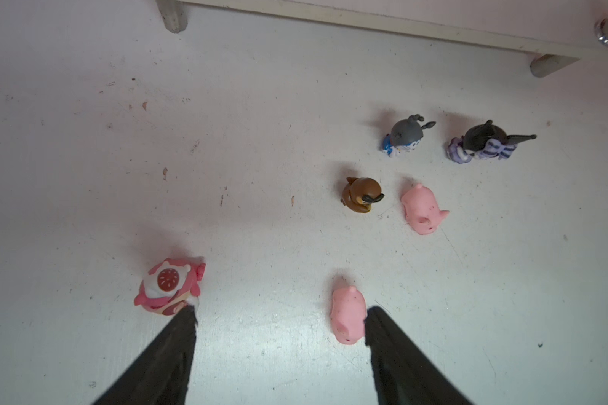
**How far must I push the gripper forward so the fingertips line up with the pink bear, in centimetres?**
5.6 centimetres.

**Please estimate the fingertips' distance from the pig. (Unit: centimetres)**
15.3 centimetres.

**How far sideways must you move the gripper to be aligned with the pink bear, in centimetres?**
Left 7.2 centimetres.

